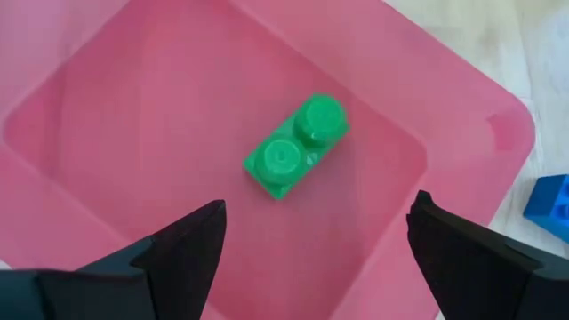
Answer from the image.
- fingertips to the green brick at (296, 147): 49 millimeters
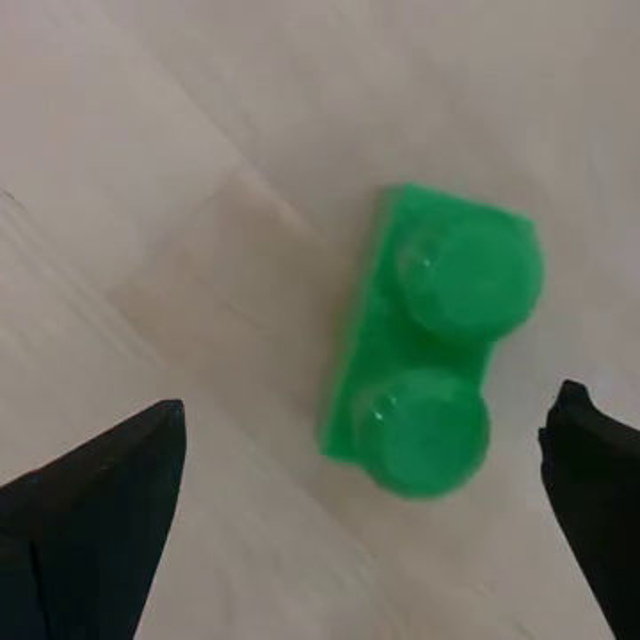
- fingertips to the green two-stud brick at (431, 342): 22 millimeters
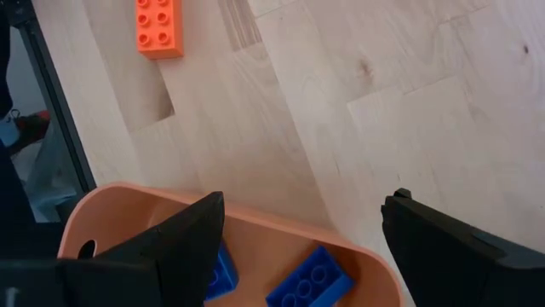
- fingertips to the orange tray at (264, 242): 143 millimeters
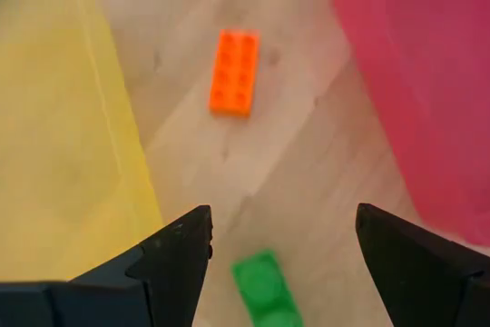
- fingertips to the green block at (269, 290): 89 millimeters
